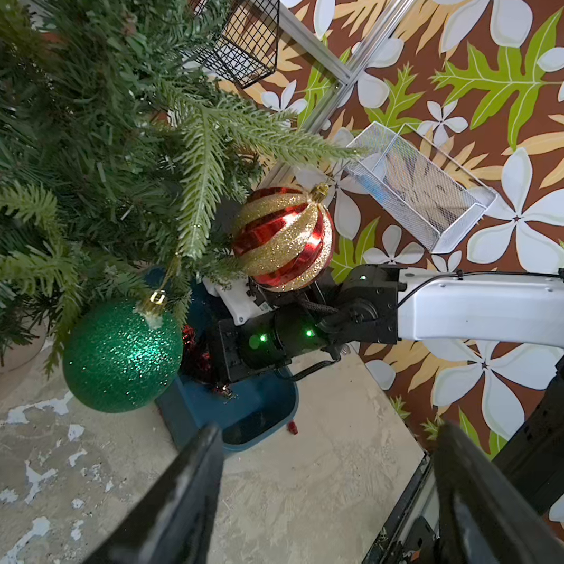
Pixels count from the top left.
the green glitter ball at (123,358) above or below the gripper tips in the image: above
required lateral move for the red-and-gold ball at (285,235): left
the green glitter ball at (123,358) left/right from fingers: left by 10.2 centimetres
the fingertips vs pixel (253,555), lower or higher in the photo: higher
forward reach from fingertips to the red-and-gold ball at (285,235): 14.9 centimetres
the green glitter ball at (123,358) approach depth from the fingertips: 7.0 centimetres
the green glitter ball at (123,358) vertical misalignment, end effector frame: down by 3.8 centimetres
